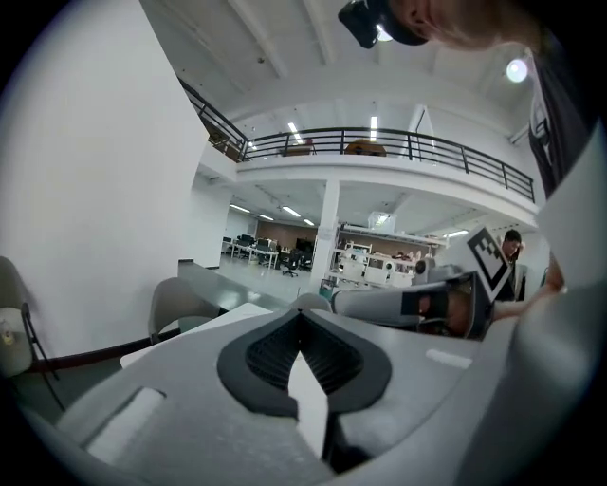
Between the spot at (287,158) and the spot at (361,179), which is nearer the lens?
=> The nearer one is the spot at (361,179).
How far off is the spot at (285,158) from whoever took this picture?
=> Looks like 2.58 m.
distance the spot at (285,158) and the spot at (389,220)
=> Close to 2.23 m.
